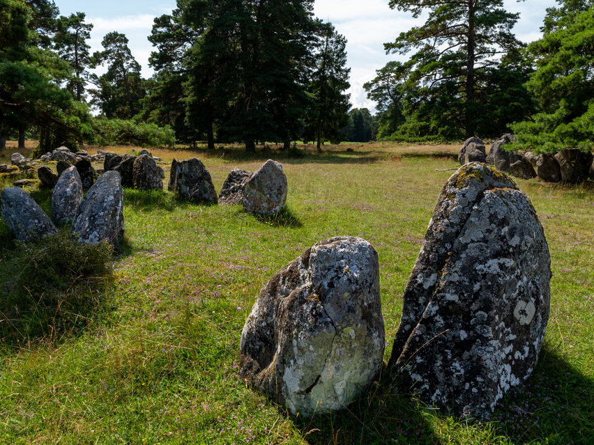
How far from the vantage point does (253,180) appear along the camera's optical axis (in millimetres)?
11378

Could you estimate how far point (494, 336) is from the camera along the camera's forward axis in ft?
11.7

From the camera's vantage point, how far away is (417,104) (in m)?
36.9

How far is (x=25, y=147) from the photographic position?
34.9 metres

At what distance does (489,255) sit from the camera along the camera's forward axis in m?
3.63

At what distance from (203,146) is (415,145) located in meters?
31.0

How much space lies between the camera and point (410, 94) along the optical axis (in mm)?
36441

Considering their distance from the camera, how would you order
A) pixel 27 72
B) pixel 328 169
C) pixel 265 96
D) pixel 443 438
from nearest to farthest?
1. pixel 443 438
2. pixel 27 72
3. pixel 328 169
4. pixel 265 96

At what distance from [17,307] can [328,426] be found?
4.84 m

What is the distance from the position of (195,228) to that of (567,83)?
62.2 ft

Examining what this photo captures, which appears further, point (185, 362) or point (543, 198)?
point (543, 198)

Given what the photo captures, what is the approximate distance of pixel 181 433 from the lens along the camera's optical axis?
3392 millimetres

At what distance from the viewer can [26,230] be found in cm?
768

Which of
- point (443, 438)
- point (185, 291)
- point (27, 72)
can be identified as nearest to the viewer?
point (443, 438)

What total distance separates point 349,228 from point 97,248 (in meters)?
6.77

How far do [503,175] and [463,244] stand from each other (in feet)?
3.58

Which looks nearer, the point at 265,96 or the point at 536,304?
the point at 536,304

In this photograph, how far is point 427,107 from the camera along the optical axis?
35469 millimetres

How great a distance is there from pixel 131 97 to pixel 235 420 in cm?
6081

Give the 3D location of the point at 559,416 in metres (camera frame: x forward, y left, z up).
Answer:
(3.47, -2.59, -1.92)

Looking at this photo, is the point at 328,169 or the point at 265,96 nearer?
the point at 328,169

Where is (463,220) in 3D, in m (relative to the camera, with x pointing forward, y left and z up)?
(3.76, -1.78, 0.02)

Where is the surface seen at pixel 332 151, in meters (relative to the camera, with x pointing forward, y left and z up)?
(46.27, -4.72, 9.34)
